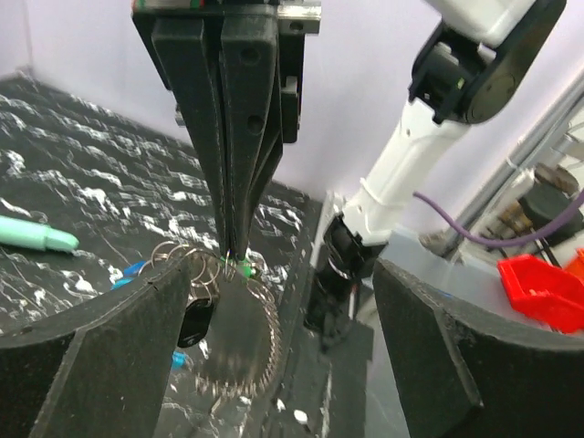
Q: Depth reading at pixel (407, 182)? Answer in a sentence.
A: Pixel (407, 182) sits about 444 millimeters away.
Q: What's the distance to pixel (151, 74) from the camera position? Tell me briefly.
A: Depth: 754 millimeters.
Q: So how far away from us is pixel (349, 147) in this picture? Tell me briefly.
A: About 768 millimeters.
Q: So is pixel (357, 130) further from the camera than 300 millimeters, would you say?
A: Yep
Q: Let me check the distance from pixel (151, 74) to pixel (407, 182). Tell me briefly.
A: About 597 millimeters apart.
Q: what depth is pixel (490, 320) at
Answer in a sentence.
A: That's 82 millimeters.
Q: For this image, determine the depth of pixel (551, 117). Answer in a sentence.
A: That's 631 millimeters.
Q: Please verify whether the lens is less than 2000 millimeters from pixel (26, 33).
A: Yep
